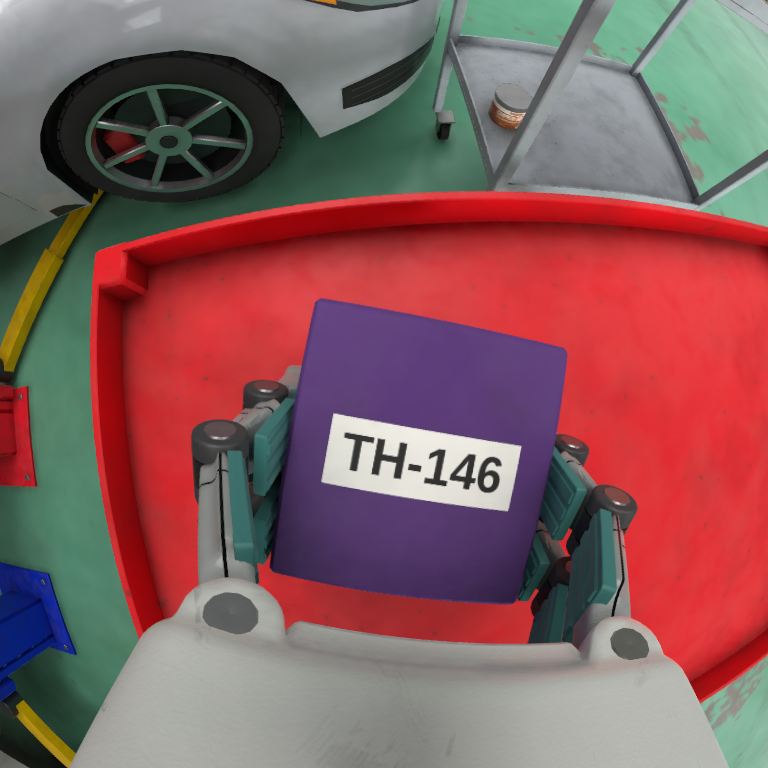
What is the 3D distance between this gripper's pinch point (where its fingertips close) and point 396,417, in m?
0.041

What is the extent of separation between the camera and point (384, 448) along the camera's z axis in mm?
109

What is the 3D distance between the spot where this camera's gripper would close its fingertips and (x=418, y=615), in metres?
0.130

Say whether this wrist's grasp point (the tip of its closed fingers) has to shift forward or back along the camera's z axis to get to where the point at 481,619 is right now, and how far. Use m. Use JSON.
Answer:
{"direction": "forward", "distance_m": 0.064}

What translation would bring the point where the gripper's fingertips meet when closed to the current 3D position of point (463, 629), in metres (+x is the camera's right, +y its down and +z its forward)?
(0.040, 0.127, 0.064)

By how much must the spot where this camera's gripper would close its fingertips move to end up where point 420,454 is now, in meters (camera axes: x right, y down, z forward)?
(0.001, -0.008, -0.037)

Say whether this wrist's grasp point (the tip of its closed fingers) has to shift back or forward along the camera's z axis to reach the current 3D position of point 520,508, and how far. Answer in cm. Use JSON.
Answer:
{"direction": "back", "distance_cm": 3.7}

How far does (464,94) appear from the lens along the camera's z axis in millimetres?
774

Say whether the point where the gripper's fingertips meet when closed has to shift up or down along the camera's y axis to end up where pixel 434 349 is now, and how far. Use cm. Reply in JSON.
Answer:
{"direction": "up", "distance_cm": 3.8}

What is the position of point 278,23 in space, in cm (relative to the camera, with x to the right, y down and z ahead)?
(-21.8, -74.6, 54.2)

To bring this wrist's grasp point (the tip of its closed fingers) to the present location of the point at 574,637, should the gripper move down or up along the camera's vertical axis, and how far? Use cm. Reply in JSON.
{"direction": "down", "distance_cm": 2.3}

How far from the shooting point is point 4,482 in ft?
3.457

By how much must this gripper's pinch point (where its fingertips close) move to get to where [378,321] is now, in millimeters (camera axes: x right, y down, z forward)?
(-11, -46, -35)

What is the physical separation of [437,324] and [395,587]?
8.0cm

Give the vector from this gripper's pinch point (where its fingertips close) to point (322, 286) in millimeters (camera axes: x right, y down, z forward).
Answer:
(-46, -85, 75)

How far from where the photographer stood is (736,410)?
0.737 feet

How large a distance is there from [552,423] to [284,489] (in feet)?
0.270

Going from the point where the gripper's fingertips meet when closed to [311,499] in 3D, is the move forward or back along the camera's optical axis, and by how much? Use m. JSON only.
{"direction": "back", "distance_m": 0.038}

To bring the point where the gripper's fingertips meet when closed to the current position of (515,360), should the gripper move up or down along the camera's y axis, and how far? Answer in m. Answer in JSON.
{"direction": "up", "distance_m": 0.035}

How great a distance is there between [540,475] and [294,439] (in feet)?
0.243
